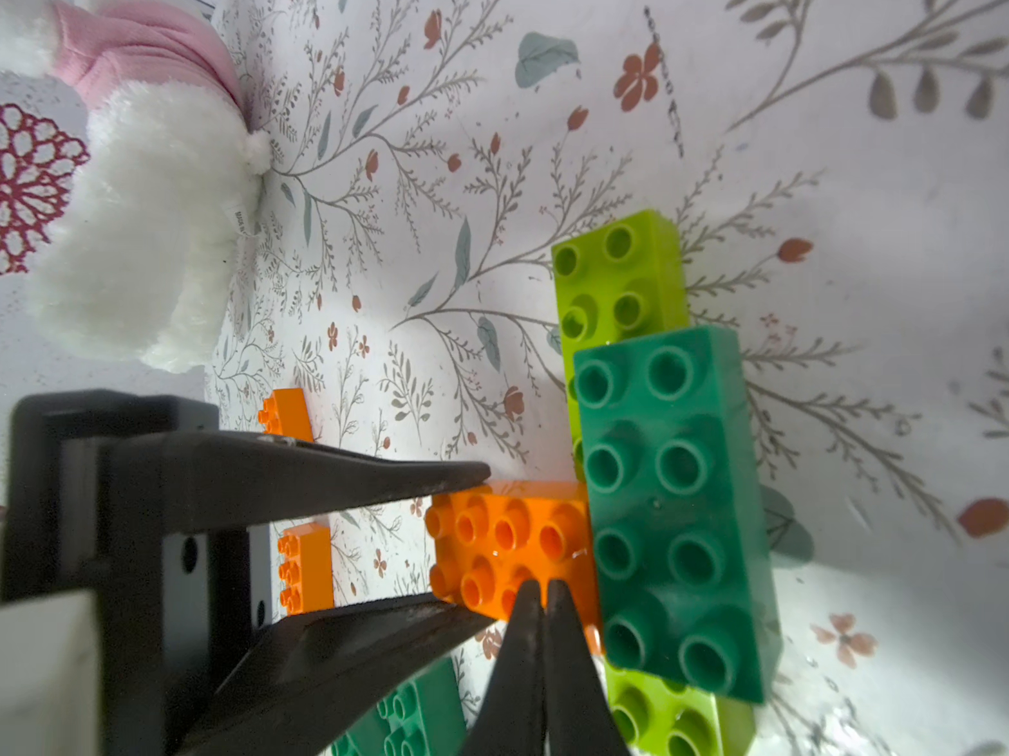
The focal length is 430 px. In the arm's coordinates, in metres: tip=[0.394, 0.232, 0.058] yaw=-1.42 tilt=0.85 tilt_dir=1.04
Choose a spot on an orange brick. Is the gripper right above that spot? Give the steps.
Orange brick: pixel (508, 539)
Spot straight below the gripper: (653, 546)
Offset right in the picture ≈ -0.014 m
Offset up in the picture ≈ 0.010 m
Picture right, in the arm's axes = (cos(yaw), sin(yaw)) = (cos(-1.42), sin(-1.42)) = (0.150, -0.989)
Picture up, in the arm's axes = (-sin(yaw), cos(yaw)) = (0.989, 0.150)
Move = offset right × picture right + offset up × picture up = -0.014 × (0.150, -0.989) + 0.010 × (0.989, 0.150) = (0.008, 0.015) m
Goal = tip + move = (0.394, 0.232) + (0.008, 0.015) = (0.402, 0.247) m
Length of the move = √(0.008² + 0.015²) = 0.017 m
Lined up (within 0.02 m)? 0.017 < 0.02, so yes
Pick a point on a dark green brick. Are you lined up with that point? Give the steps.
Dark green brick: pixel (669, 506)
Spot straight below the gripper: (653, 546)
Offset right in the picture ≈ 0.027 m
Offset up in the picture ≈ 0.024 m
Picture right, in the arm's axes = (cos(yaw), sin(yaw)) = (cos(-1.42), sin(-1.42)) = (0.150, -0.989)
Picture up, in the arm's axes = (-sin(yaw), cos(yaw)) = (0.989, 0.150)
Move = offset right × picture right + offset up × picture up = 0.027 × (0.150, -0.989) + 0.024 × (0.989, 0.150) = (0.028, -0.023) m
Goal = tip + move = (0.394, 0.232) + (0.028, -0.023) = (0.422, 0.209) m
Length of the move = √(0.028² + (-0.023)²) = 0.036 m
Lined up (within 0.02 m)? 0.036 ≥ 0.02, so no
